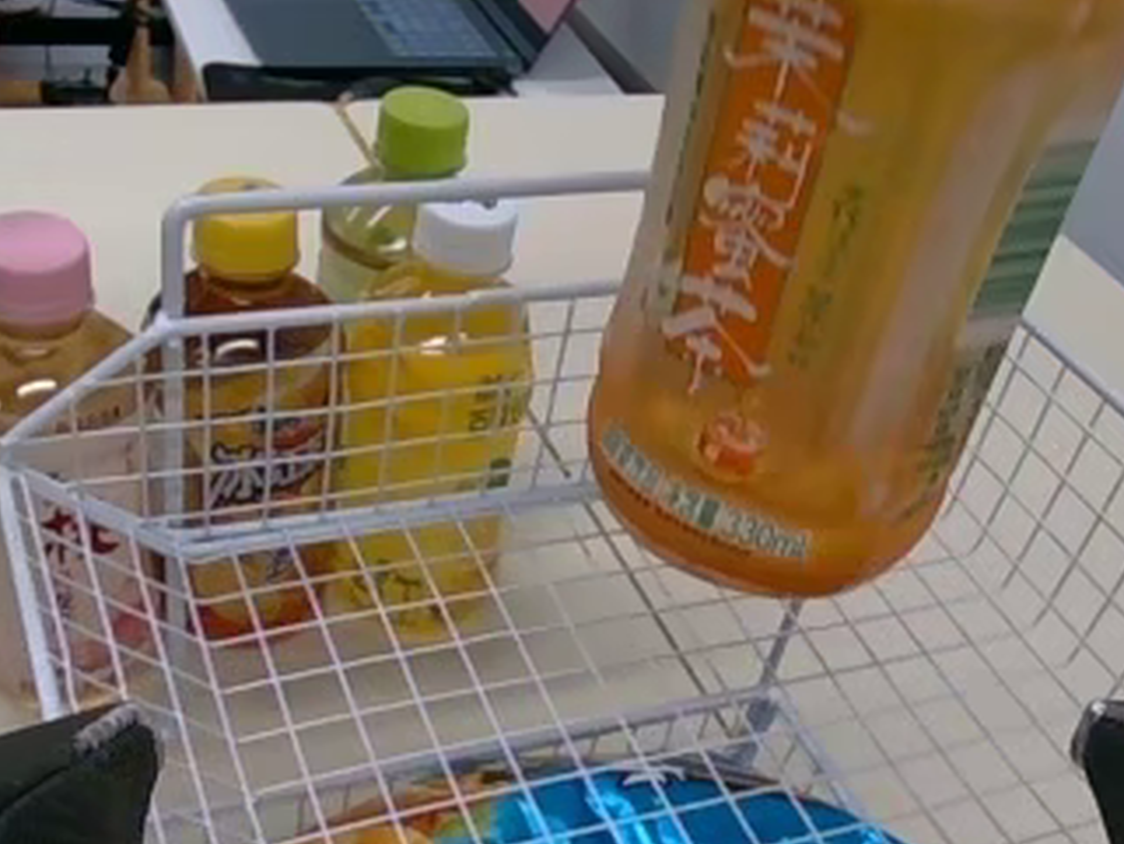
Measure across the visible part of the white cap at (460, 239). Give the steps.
True size ≈ 3.0 cm
Opposite edges: (414, 239), (512, 239)
Size in pixels = 512 - 414 = 98 px
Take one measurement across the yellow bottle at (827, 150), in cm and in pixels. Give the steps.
True size ≈ 6.1 cm
Opposite edges: (665, 116), (1069, 202)
Size in pixels = √((1069 - 665)² + (202 - 116)²) = 413 px
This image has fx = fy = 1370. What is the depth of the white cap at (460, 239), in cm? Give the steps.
Depth = focal length · true size / size in pixels = 1370 · 3.0 / 98 = 41.9 cm
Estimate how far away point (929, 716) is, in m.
0.503
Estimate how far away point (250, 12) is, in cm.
118.3
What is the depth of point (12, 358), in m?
0.372
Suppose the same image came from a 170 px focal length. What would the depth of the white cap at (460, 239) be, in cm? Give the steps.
Depth = focal length · true size / size in pixels = 170 · 3.0 / 98 = 5.2 cm
